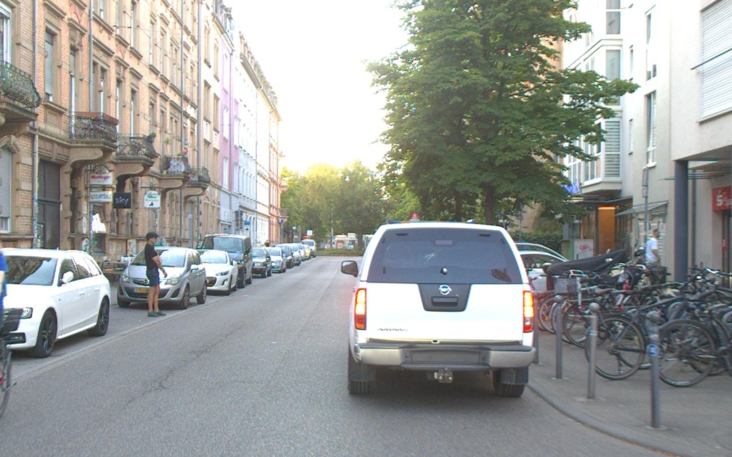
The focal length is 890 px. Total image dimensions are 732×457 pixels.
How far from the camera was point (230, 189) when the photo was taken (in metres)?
65.2

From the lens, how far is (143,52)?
3790 centimetres

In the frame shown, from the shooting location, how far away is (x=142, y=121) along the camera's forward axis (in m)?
37.8

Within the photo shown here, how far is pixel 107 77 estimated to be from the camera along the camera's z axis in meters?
32.5

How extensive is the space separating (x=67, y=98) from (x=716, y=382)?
22.8 m

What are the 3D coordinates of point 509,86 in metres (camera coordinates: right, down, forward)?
(4.55, -4.29, 28.66)

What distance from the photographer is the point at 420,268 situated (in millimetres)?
8551

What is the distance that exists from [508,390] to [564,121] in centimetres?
2026

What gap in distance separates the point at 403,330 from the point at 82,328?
718 cm

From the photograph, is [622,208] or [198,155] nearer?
[622,208]

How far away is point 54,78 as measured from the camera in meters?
26.9

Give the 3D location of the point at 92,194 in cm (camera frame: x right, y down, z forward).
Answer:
(-916, -108, 2957)

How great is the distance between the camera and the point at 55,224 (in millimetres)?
27252

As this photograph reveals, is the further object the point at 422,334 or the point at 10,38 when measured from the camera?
the point at 10,38

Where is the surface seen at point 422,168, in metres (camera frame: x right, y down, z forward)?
(1.84, -1.84, 29.15)

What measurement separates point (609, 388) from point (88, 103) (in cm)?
2418

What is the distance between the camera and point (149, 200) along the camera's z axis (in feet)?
123

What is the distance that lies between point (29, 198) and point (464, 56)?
13331mm

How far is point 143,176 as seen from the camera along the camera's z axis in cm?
3800

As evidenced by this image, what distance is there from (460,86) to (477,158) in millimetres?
2160

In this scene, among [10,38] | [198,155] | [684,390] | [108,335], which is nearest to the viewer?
[684,390]

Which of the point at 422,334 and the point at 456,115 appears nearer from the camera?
the point at 422,334

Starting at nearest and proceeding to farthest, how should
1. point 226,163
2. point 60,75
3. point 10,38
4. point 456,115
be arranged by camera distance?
point 10,38 < point 60,75 < point 456,115 < point 226,163
